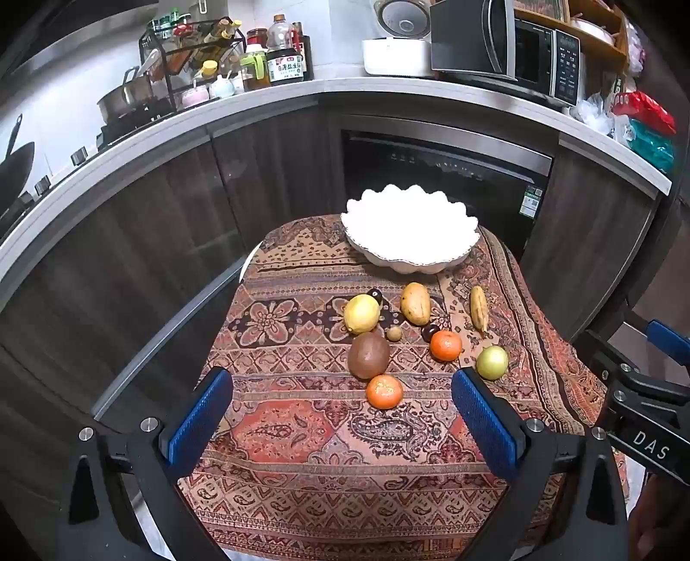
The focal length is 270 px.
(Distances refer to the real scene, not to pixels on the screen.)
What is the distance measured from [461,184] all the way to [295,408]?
25.46 inches

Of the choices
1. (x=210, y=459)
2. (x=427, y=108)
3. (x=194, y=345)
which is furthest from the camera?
(x=194, y=345)

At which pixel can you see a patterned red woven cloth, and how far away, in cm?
(302, 432), 30.7 cm

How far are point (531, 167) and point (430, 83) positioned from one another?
30.4 centimetres

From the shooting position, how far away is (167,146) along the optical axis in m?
0.36

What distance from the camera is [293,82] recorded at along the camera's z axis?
1.925 ft

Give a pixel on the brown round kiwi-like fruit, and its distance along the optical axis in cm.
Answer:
(369, 355), 33.5 cm

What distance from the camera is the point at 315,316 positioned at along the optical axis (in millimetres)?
435

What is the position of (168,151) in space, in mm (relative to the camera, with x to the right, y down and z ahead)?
(-321, -264, 364)

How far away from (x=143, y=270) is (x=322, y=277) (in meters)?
0.36

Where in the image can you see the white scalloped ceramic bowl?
[410,255]

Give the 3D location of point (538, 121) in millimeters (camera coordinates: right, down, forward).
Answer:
(422, -368, 359)

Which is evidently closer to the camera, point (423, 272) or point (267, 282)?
point (423, 272)

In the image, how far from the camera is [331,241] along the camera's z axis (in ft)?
1.91

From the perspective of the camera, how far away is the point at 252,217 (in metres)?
0.63

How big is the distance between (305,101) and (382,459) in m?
0.80

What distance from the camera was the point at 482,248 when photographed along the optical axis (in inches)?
20.94

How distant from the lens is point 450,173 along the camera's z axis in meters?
0.61

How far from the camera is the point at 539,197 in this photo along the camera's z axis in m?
0.49

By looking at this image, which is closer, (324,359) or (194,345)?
(324,359)
